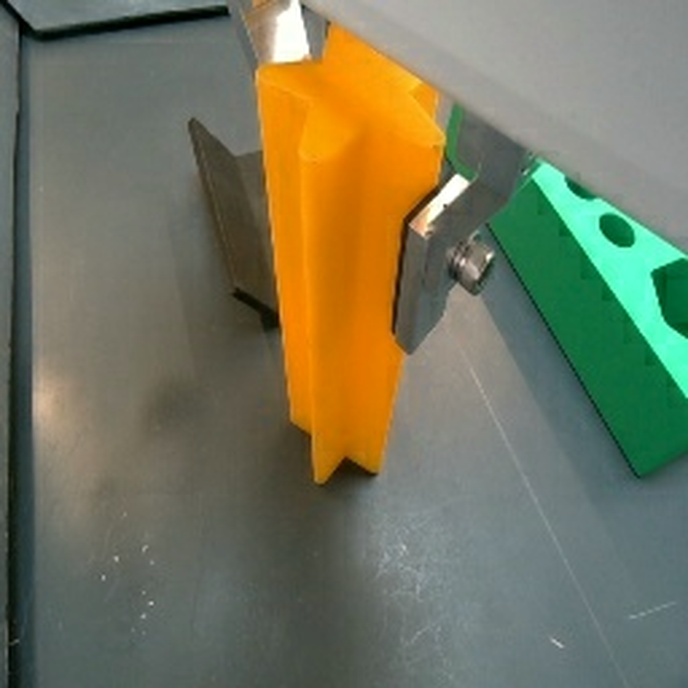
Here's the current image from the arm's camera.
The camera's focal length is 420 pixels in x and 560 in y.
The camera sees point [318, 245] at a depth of 12.8 centimeters.
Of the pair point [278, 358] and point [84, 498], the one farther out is point [278, 358].
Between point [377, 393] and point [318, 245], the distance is 7.3 centimeters.
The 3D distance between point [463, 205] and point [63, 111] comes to 34.9 centimeters.
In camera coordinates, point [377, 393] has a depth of 18.5 centimeters.
